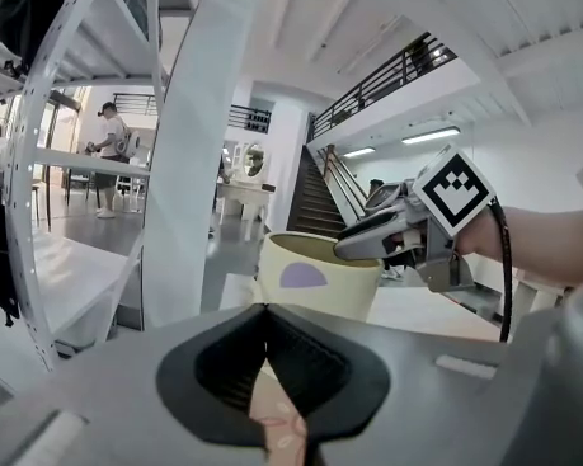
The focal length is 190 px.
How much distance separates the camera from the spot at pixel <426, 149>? 327.1cm
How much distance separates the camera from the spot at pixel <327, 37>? 360.2cm
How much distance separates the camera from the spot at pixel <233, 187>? 274.1cm
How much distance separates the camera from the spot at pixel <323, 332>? 8.0cm
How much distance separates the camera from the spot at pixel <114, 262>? 62.7cm
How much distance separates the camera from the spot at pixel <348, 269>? 20.5cm
